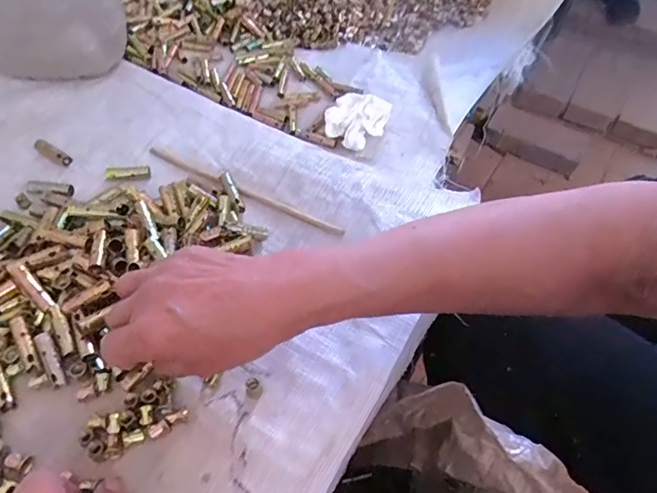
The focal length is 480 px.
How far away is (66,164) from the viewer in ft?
1.535

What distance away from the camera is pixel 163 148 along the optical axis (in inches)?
18.89

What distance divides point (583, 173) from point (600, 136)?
12.6 centimetres

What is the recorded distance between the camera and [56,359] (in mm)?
338

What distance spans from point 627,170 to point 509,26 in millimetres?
718

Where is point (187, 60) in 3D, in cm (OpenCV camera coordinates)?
(-17.3, -22.7, 58.9)

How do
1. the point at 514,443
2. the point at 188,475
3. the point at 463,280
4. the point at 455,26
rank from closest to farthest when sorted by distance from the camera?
the point at 463,280 < the point at 188,475 < the point at 514,443 < the point at 455,26

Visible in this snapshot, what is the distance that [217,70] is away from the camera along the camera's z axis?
22.62 inches

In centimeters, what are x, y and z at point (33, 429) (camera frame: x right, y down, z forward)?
(-19.7, 12.2, 32.1)

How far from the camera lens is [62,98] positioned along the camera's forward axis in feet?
1.706

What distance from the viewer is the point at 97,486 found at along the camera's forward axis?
0.944ft

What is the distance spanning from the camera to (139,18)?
624 millimetres

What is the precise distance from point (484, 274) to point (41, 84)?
51.6 centimetres

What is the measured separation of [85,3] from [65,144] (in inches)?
5.82

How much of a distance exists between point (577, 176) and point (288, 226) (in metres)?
1.144

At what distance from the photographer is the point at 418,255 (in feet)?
0.904

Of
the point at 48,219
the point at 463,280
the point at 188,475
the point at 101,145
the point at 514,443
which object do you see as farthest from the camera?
the point at 101,145

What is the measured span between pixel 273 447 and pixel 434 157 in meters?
0.324

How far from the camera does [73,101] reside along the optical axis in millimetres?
517

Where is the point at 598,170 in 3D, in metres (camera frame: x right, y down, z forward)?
(0.744, -0.209, 1.326)

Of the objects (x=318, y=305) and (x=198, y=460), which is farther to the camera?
(x=198, y=460)

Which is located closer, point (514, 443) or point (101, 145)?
point (514, 443)

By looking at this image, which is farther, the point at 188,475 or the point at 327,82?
the point at 327,82
